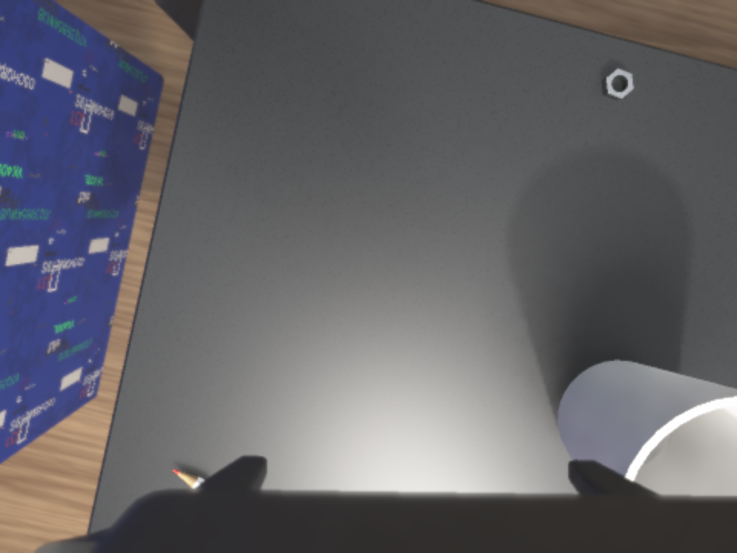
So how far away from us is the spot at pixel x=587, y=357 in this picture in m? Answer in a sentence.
The camera sees the spot at pixel x=587, y=357 at a depth of 0.331 m.
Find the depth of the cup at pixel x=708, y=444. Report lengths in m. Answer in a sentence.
From the lens, the cup at pixel x=708, y=444 is about 0.304 m away.
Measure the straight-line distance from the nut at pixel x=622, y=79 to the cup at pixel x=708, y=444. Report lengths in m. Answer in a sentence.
In the real scene, the nut at pixel x=622, y=79 and the cup at pixel x=708, y=444 are separated by 0.187 m, point to point.
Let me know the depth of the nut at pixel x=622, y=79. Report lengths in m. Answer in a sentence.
The depth of the nut at pixel x=622, y=79 is 0.314 m.
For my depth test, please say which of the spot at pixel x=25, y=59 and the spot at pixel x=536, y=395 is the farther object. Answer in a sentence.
Between the spot at pixel x=25, y=59 and the spot at pixel x=536, y=395, the object deeper in the scene is the spot at pixel x=25, y=59.
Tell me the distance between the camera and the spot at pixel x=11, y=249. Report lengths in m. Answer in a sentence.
In this image, the depth of the spot at pixel x=11, y=249 is roughly 0.651 m.
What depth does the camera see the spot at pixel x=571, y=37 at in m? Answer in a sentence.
The image puts the spot at pixel x=571, y=37 at a depth of 0.314 m.
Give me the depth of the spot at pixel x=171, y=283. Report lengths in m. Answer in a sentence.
Looking through the camera, the spot at pixel x=171, y=283 is about 0.324 m away.
